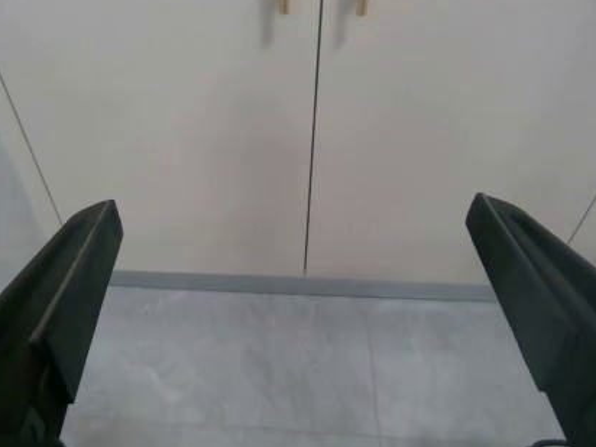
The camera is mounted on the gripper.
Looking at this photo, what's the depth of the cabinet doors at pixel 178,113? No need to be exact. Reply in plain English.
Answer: From where the picture was taken, the cabinet doors at pixel 178,113 is about 58 cm away.
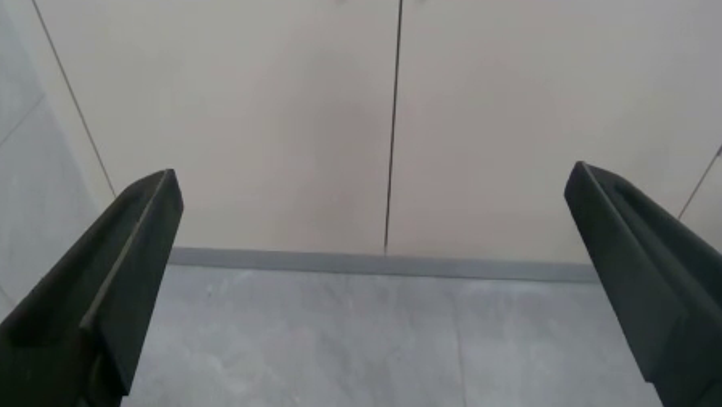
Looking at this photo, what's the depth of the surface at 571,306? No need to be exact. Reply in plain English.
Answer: From where the picture was taken, the surface at 571,306 is about 88 cm away.
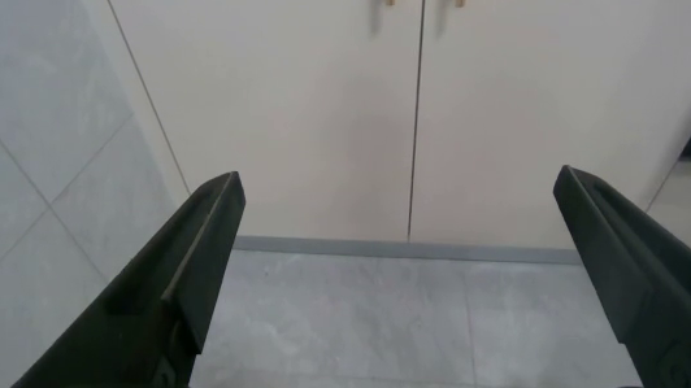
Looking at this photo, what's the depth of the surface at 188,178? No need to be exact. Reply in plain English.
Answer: From where the picture was taken, the surface at 188,178 is about 73 cm away.
